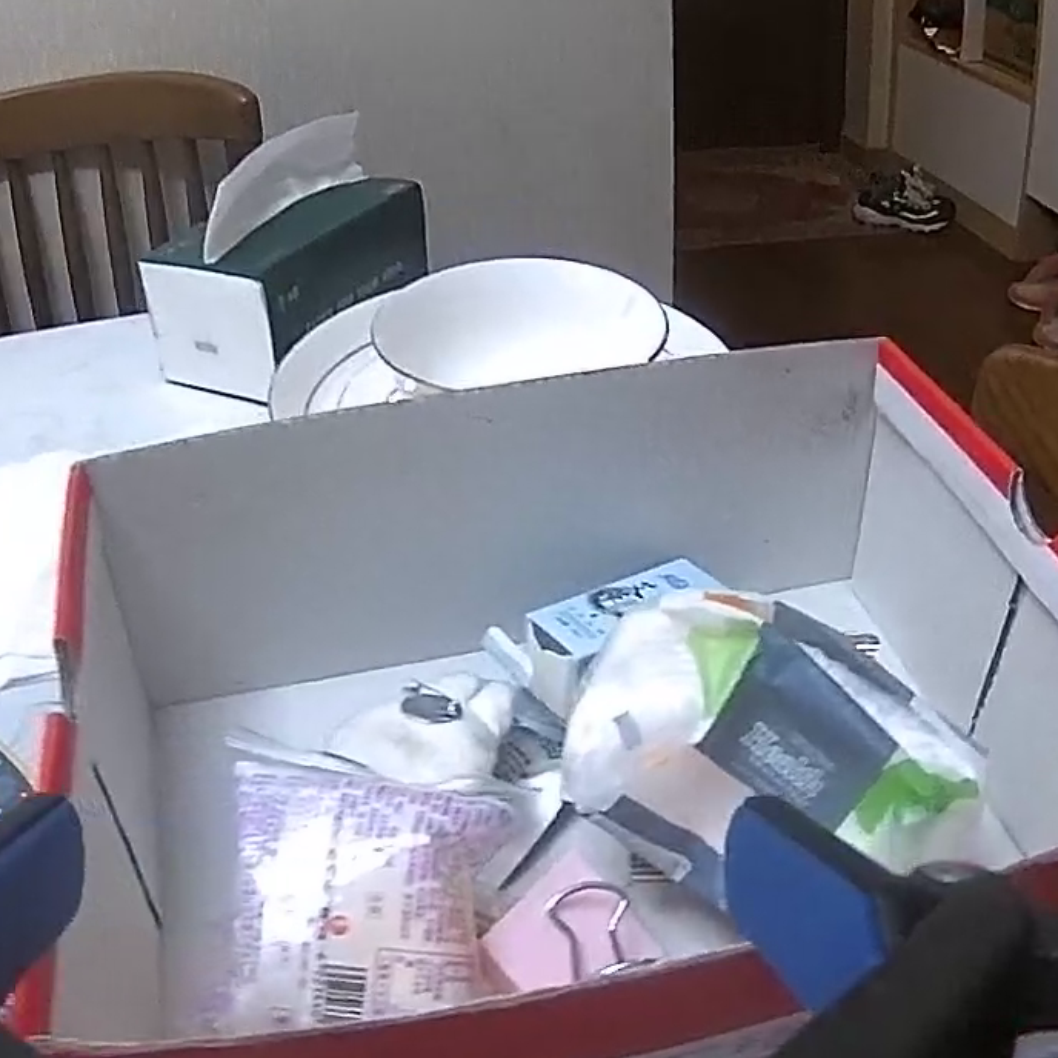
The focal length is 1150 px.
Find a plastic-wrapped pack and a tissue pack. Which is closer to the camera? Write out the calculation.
Plastic-wrapped pack: pixel (352, 871), depth ≈ 26.6 cm
Tissue pack: pixel (343, 245), depth ≈ 59.0 cm
Compare the depths: 26.6 < 59.0
Answer: plastic-wrapped pack
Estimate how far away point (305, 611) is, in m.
0.399
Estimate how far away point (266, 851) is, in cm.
27.5
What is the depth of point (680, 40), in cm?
277.1
